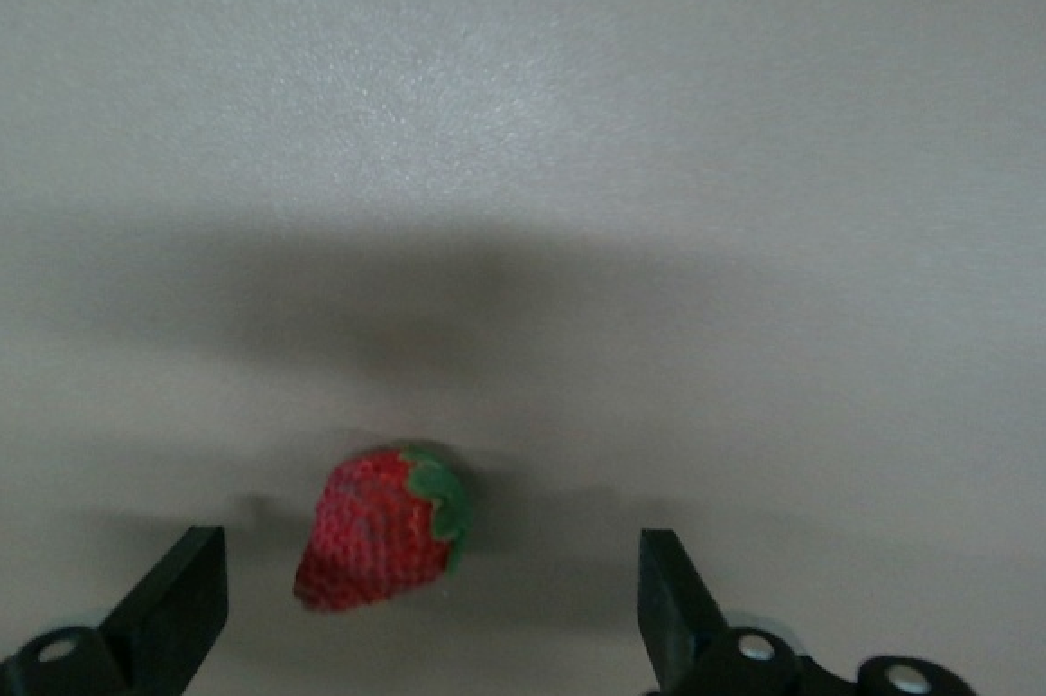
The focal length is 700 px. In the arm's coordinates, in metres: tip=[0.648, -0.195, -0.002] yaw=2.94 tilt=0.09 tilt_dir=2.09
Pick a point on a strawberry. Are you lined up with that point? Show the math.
Strawberry: at (379, 529)
Spot straight below the gripper: (434, 544)
Gap right in the picture ≈ -0.011 m
Gap up in the picture ≈ 0.012 m
Picture right, in the arm's axes = (cos(yaw), sin(yaw)) = (cos(2.94), sin(2.94)) = (-0.980, 0.200)
Picture up, in the arm's axes = (-sin(yaw), cos(yaw)) = (-0.200, -0.980)
Move = gap right · picture right + gap up · picture up = -0.011 · (-0.980, 0.200) + 0.012 · (-0.200, -0.980) = (0.008, -0.014) m
New position = tip + move = (0.648, -0.195) + (0.008, -0.014) = (0.656, -0.209) m
Length of the move = √(0.008² + (-0.014)²) = 0.016 m
Lined up (within 0.02 m)? 0.016 < 0.02, so yes
